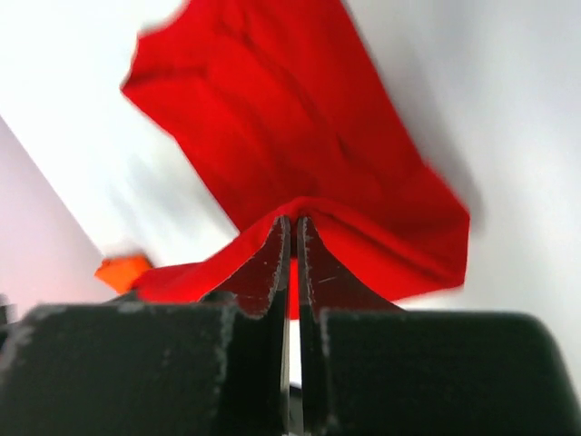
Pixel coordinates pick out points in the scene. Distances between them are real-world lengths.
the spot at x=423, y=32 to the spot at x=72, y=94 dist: 15 inches.
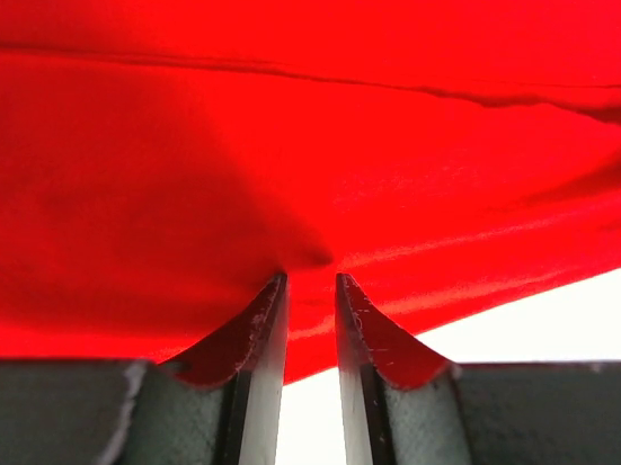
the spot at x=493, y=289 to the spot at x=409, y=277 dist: 2 inches.
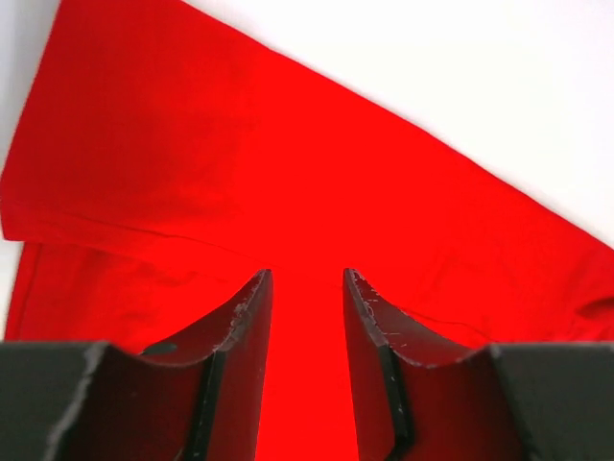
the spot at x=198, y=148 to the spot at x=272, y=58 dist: 2 inches.
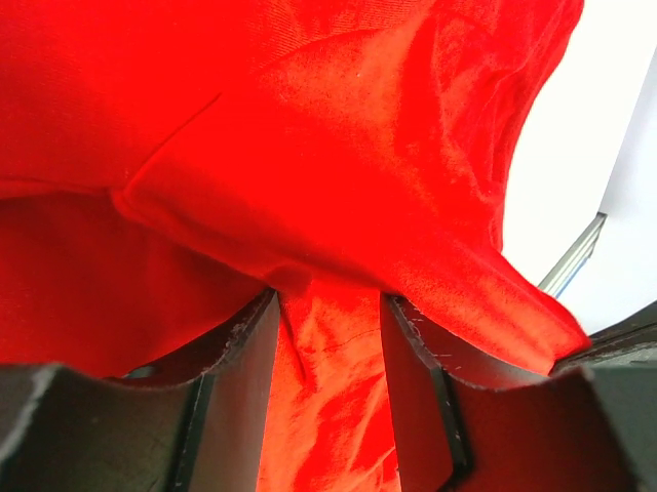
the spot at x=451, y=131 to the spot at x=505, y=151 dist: 3 inches.
